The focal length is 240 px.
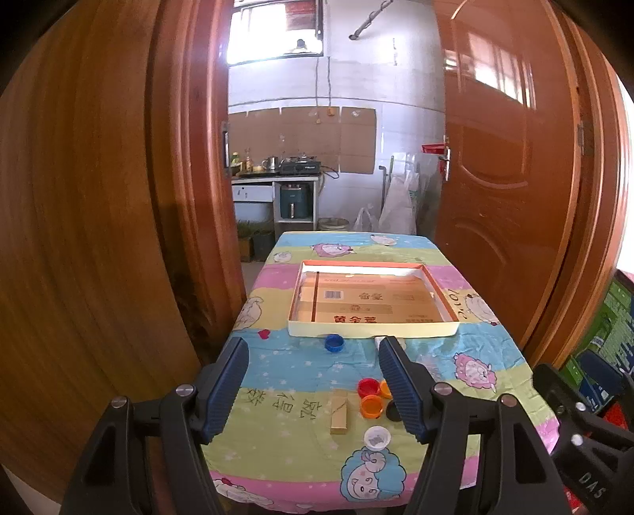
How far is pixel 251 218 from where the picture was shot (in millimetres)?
2197

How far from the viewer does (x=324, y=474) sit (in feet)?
0.652

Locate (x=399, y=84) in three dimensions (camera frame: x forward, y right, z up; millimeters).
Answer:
(1676, 805, 1843)

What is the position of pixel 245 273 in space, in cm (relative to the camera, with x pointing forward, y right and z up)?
(194.5, -57.1, 2.5)

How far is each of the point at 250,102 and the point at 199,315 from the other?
238.0 cm

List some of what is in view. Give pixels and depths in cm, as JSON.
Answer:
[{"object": "shallow cardboard tray", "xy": [373, 329], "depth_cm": 37.9}, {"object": "blue cap", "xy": [334, 343], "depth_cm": 37.9}, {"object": "red cap", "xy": [368, 387], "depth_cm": 30.0}, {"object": "gold box", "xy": [340, 415], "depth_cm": 26.1}, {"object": "white cap", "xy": [377, 437], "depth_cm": 23.3}]

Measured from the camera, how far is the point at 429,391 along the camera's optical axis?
7.2 centimetres

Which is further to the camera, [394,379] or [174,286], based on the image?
[174,286]

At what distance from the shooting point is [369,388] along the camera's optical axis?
0.300 meters

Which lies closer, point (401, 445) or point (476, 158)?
point (401, 445)

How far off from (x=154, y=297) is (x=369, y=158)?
2276 mm

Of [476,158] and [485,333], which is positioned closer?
[485,333]

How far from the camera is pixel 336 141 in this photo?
2.023 m

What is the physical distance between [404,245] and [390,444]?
0.658m

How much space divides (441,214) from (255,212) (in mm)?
1624

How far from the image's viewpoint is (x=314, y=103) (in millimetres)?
1859

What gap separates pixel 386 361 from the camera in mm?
101

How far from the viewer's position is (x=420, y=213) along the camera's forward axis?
1.758 metres
